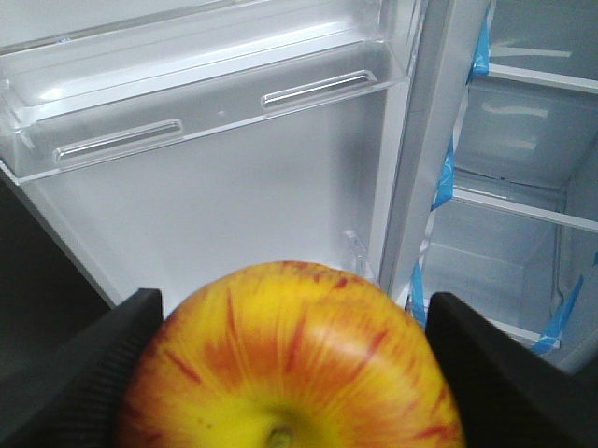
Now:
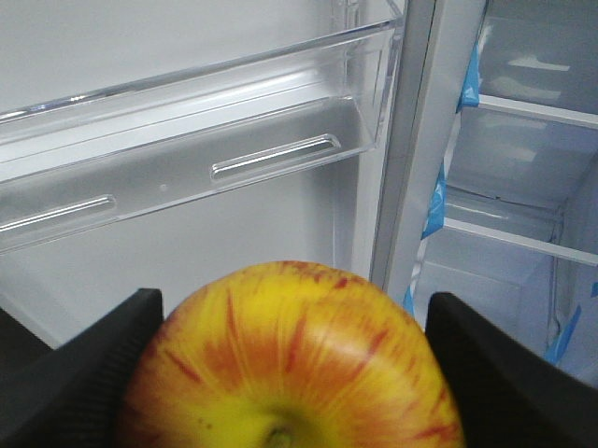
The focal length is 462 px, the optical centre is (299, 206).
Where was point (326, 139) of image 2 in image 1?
[362, 75]
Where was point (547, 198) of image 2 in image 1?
[550, 177]
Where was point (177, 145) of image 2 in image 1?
[229, 80]
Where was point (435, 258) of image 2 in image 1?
[441, 238]
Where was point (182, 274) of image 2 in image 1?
[215, 226]
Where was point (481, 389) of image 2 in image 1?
on the gripper
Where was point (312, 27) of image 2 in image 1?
out of view
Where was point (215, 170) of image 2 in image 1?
[266, 100]
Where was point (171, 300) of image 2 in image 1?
[203, 251]
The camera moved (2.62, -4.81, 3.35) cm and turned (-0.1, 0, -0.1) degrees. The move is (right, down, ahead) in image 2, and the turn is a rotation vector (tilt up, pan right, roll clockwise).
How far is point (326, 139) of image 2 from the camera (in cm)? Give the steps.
In image 1: (362, 75)
Lens distortion: small
With the camera's turn undone = (362, 75) rotated by (0.1, 0, 0.1) degrees = (362, 74)
Shift in y = 74 - 139 = -65 px
Pixels from centre = 74 - 206 = -132 px
Depth = (focal length · move down - pixels from centre · move ahead) / shift = (462 · (-4.81) - (-132) · 3.35) / (-65) = (-2222.22 - (-442.2)) / (-65) = -1780.02 / (-65) = 27.4 cm
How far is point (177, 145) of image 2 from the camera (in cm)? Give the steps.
In image 1: (229, 80)
Lens distortion: small
With the camera's turn undone = (229, 80) rotated by (0.1, 0, 0.1) degrees = (229, 79)
Shift in y = 79 - 145 = -66 px
Pixels from centre = 79 - 206 = -127 px
Depth = (focal length · move down - pixels from centre · move ahead) / shift = (462 · (-4.81) - (-127) · 3.35) / (-66) = (-2222.22 - (-425.45)) / (-66) = -1796.77 / (-66) = 27.2 cm
